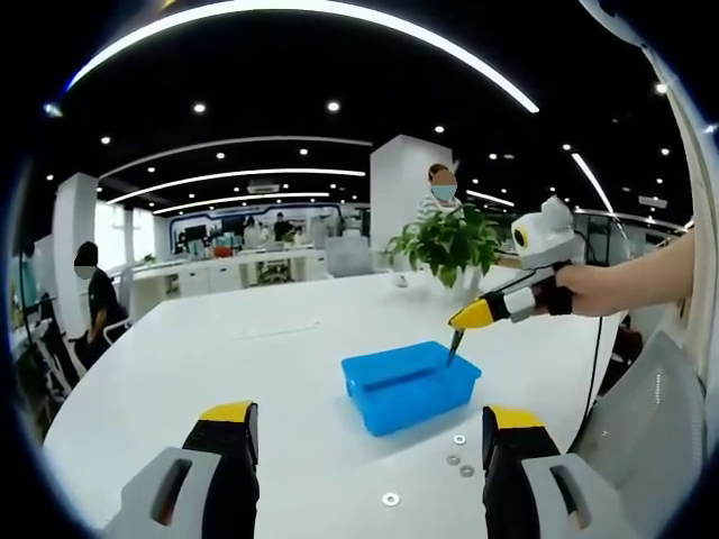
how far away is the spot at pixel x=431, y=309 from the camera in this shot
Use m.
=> 0.715 meters.
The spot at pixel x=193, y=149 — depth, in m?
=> 2.559 meters.
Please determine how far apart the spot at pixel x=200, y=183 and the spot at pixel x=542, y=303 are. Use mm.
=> 6057 millimeters.
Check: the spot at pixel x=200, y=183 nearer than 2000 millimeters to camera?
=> No.
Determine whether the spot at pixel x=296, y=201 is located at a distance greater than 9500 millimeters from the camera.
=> No.
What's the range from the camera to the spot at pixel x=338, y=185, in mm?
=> 4831 millimeters.
